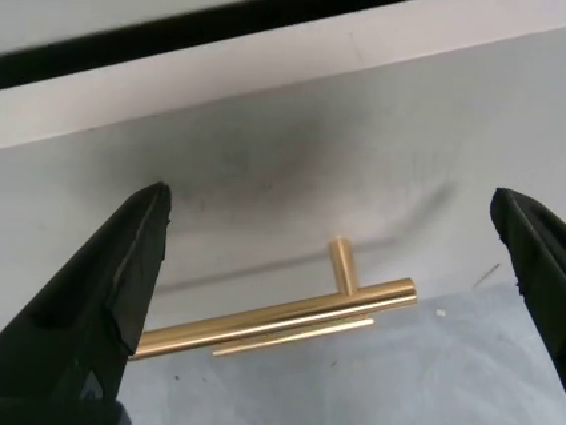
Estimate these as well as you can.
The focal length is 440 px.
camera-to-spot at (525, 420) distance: 53.8 cm
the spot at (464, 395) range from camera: 56.1 cm
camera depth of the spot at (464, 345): 58.1 cm
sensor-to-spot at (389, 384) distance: 58.8 cm
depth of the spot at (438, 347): 58.7 cm
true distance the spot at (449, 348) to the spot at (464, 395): 6.0 cm
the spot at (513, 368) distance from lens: 56.0 cm
